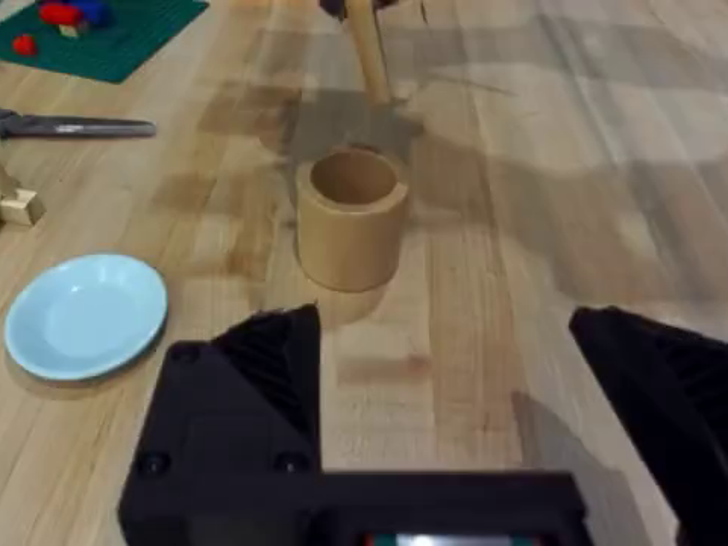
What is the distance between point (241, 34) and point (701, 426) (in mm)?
489

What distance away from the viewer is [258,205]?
34.6 centimetres

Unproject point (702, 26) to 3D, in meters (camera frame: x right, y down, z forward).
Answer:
(0.322, -0.235, 0.556)

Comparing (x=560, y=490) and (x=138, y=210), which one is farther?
(x=138, y=210)

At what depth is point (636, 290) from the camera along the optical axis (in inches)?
12.55

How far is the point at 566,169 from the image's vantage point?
0.39 metres

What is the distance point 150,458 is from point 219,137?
0.994 ft

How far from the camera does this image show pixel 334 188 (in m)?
0.30

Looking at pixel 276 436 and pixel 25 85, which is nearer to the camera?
pixel 276 436

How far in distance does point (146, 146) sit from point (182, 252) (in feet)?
0.37

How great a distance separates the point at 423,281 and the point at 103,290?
0.17 meters

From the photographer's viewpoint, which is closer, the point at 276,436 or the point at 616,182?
the point at 276,436

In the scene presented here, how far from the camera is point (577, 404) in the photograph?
26.7 cm

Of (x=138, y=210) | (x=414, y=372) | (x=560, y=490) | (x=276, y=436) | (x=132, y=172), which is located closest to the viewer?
(x=560, y=490)

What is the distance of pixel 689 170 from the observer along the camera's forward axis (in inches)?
15.63

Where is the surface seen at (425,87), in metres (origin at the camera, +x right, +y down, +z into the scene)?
(0.049, -0.150, 0.454)

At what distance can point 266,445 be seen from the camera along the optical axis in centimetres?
13.3

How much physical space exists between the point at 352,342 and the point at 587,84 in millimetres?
328

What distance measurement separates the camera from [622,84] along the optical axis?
0.47 meters

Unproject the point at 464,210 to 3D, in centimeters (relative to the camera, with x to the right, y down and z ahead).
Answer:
(6.3, -4.0, 35.6)

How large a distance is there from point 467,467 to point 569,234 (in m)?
0.17

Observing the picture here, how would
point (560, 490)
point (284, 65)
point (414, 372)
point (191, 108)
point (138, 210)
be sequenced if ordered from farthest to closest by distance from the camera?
point (284, 65), point (191, 108), point (138, 210), point (414, 372), point (560, 490)

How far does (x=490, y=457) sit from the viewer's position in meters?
0.25
